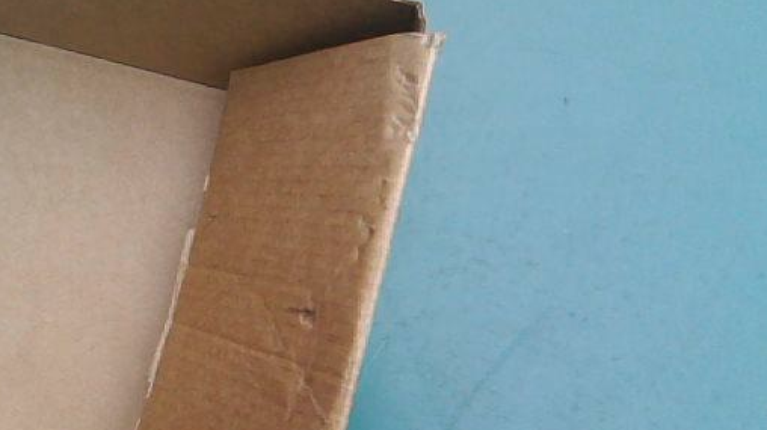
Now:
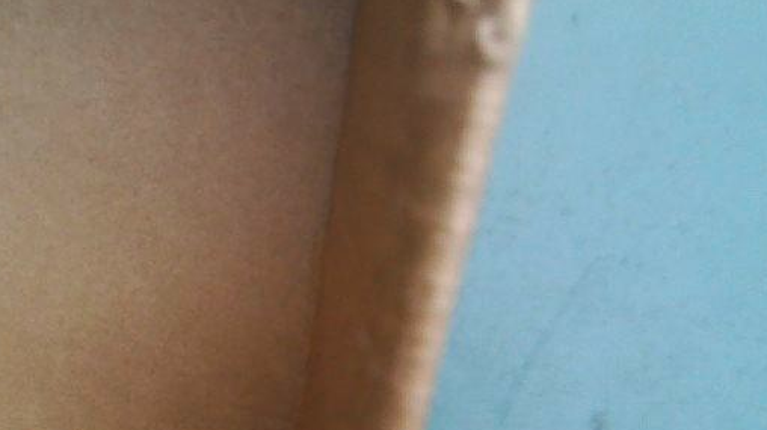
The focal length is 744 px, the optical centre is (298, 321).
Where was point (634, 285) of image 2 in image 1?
[579, 336]
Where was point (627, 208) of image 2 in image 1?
[582, 269]
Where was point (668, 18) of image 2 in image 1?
[641, 115]
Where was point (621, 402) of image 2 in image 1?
out of view
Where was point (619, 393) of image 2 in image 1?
[552, 426]
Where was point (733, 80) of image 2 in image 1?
[688, 176]
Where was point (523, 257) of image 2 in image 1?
[487, 295]
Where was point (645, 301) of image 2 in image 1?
[586, 350]
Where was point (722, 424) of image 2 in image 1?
out of view
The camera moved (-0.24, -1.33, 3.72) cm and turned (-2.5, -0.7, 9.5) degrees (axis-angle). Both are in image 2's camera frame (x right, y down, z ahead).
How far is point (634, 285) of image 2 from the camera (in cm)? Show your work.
In image 1: (579, 336)
Lens distortion: small
Without the rotation = (579, 336) rotated by (2.5, 0.7, -9.5) degrees = (586, 256)
Shift in x = 586 − 634 = -48 px
Pixels from centre = 586 − 298 = 288 px
Depth = (focal length × move right − pixels from centre × move ahead) ÷ shift = (744 × (-0.24) − 288 × 3.72) ÷ (-48) = (-178.56 − 1071.36) ÷ (-48) = -1249.92 ÷ (-48) = 26.0 cm
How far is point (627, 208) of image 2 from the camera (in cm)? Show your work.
In image 1: (582, 269)
Lens distortion: small
Without the rotation = (582, 269) rotated by (2.5, 0.7, -9.5) degrees = (579, 189)
Shift in x = 579 − 627 = -48 px
Pixels from centre = 579 − 298 = 281 px
Depth = (focal length × move right − pixels from centre × move ahead) ÷ shift = (744 × (-0.24) − 281 × 3.72) ÷ (-48) = (-178.56 − 1045.32) ÷ (-48) = -1223.88 ÷ (-48) = 25.5 cm
